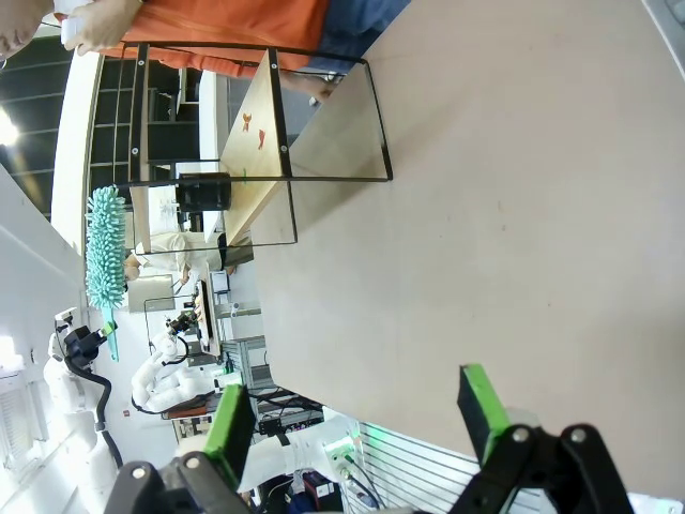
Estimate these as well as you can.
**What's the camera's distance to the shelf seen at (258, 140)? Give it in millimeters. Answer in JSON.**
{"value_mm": 521}

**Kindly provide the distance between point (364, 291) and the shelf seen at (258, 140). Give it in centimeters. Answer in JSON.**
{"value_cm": 28.8}

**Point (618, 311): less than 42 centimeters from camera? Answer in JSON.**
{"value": true}

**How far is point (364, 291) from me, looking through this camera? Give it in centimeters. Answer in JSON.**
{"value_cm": 62.2}

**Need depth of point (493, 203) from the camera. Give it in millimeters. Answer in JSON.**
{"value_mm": 371}

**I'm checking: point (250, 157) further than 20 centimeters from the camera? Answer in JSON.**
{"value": true}

